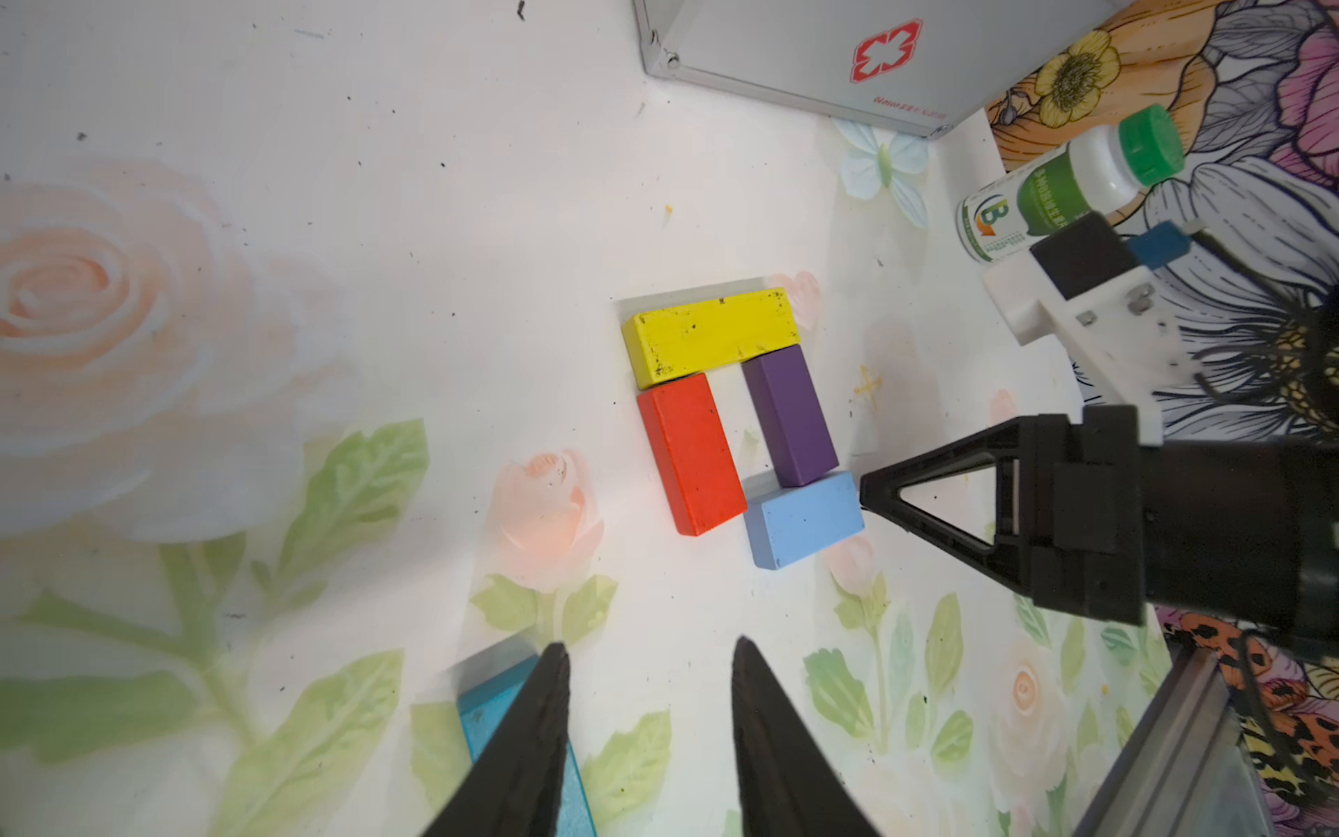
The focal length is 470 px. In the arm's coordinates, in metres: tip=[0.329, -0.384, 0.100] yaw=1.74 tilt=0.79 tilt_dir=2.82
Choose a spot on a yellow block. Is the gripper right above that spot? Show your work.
Yellow block: pixel (681, 341)
Going straight down, the gripper lands at: (548, 598)
Error right in the image ≈ 0.050 m
Error up in the image ≈ 0.099 m
Image right, in the arm's axes = (cos(yaw), sin(yaw)) = (cos(1.74), sin(1.74)) = (-0.168, 0.986)
Image up, in the arm's axes = (-sin(yaw), cos(yaw)) = (-0.986, -0.168)
Move = error right × image right + error up × image up = 0.050 × (-0.168, 0.986) + 0.099 × (-0.986, -0.168) = (-0.106, 0.033) m
Target = tip + move = (0.329, -0.384) + (-0.106, 0.033) = (0.223, -0.351) m
Length of the move = √((-0.106)² + 0.033²) = 0.111 m
Lined up (within 0.02 m)? 0.111 ≥ 0.02, so no
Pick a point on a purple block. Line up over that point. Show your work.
Purple block: pixel (778, 379)
Going straight down, the gripper lands at: (548, 598)
Error right in the image ≈ 0.102 m
Error up in the image ≈ 0.089 m
Image right, in the arm's axes = (cos(yaw), sin(yaw)) = (cos(1.74), sin(1.74)) = (-0.168, 0.986)
Image up, in the arm's axes = (-sin(yaw), cos(yaw)) = (-0.986, -0.168)
Move = error right × image right + error up × image up = 0.102 × (-0.168, 0.986) + 0.089 × (-0.986, -0.168) = (-0.105, 0.086) m
Target = tip + move = (0.329, -0.384) + (-0.105, 0.086) = (0.224, -0.298) m
Length of the move = √((-0.105)² + 0.086²) = 0.136 m
Lined up before moving (within 0.02 m)? 0.136 ≥ 0.02, so no
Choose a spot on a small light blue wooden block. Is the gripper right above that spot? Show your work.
Small light blue wooden block: pixel (797, 521)
Going straight down, the gripper lands at: (548, 598)
Error right in the image ≈ 0.110 m
Error up in the image ≈ 0.026 m
Image right, in the arm's axes = (cos(yaw), sin(yaw)) = (cos(1.74), sin(1.74)) = (-0.168, 0.986)
Image up, in the arm's axes = (-sin(yaw), cos(yaw)) = (-0.986, -0.168)
Move = error right × image right + error up × image up = 0.110 × (-0.168, 0.986) + 0.026 × (-0.986, -0.168) = (-0.044, 0.104) m
Target = tip + move = (0.329, -0.384) + (-0.044, 0.104) = (0.285, -0.280) m
Length of the move = √((-0.044)² + 0.104²) = 0.113 m
Lined up (within 0.02 m)? 0.113 ≥ 0.02, so no
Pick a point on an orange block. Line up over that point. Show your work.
Orange block: pixel (681, 416)
Going straight down, the gripper lands at: (548, 598)
Error right in the image ≈ 0.049 m
Error up in the image ≈ 0.067 m
Image right, in the arm's axes = (cos(yaw), sin(yaw)) = (cos(1.74), sin(1.74)) = (-0.168, 0.986)
Image up, in the arm's axes = (-sin(yaw), cos(yaw)) = (-0.986, -0.168)
Move = error right × image right + error up × image up = 0.049 × (-0.168, 0.986) + 0.067 × (-0.986, -0.168) = (-0.074, 0.037) m
Target = tip + move = (0.329, -0.384) + (-0.074, 0.037) = (0.255, -0.347) m
Length of the move = √((-0.074)² + 0.037²) = 0.083 m
Lined up before moving (within 0.02 m)? 0.083 ≥ 0.02, so no
